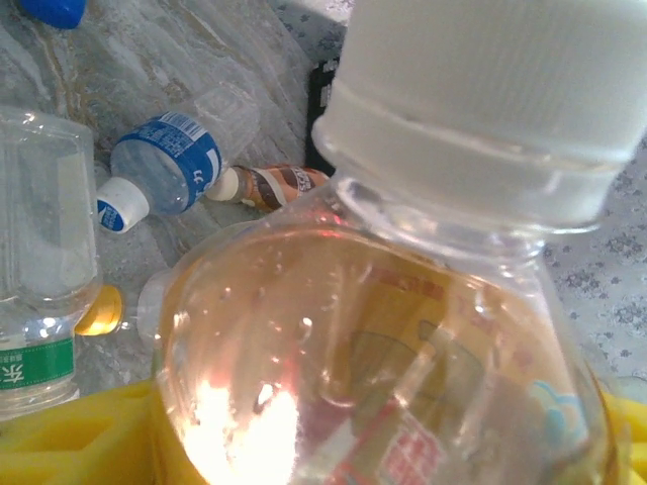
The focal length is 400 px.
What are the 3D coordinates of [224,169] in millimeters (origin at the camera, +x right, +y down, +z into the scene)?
(-82, -59, 314)

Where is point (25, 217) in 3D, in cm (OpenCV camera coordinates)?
(-14.4, -1.2, 18.7)

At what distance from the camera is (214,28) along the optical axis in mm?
397

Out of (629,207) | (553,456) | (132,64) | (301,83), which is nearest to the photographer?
(553,456)

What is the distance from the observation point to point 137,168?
25.6 cm

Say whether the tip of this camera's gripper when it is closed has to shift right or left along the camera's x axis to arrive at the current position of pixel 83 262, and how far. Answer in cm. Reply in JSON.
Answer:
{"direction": "left", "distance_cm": 13.2}

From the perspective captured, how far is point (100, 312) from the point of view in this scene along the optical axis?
8.85 inches

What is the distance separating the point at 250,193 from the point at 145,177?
13.0cm

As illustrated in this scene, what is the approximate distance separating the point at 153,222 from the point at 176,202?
0.054 metres

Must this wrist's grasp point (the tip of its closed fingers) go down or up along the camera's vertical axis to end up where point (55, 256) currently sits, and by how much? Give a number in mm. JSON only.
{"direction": "up", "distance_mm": 28}

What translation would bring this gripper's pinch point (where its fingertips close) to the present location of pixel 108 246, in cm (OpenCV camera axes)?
(-15.7, -3.3, 18.6)

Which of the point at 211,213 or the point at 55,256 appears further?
the point at 211,213

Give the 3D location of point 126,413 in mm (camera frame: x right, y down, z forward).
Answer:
(-36, 30, 69)

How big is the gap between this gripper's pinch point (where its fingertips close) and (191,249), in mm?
287

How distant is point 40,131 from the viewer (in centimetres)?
19.3

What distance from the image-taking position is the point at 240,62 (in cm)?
43.2

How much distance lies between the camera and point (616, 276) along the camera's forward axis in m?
0.644

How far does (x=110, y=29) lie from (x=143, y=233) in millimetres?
153

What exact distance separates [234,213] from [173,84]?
0.131 meters

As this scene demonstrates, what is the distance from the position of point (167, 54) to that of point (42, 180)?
0.639 feet

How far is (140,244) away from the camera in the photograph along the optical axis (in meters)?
0.303

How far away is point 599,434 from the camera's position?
68 mm

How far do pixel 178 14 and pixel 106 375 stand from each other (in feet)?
1.012

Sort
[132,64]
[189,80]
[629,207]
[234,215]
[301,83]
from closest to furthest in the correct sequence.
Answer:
1. [132,64]
2. [189,80]
3. [234,215]
4. [301,83]
5. [629,207]

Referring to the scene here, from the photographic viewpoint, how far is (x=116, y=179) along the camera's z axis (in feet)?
0.809

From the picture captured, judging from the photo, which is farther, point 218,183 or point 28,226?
point 218,183

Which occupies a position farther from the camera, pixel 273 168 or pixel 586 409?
pixel 273 168
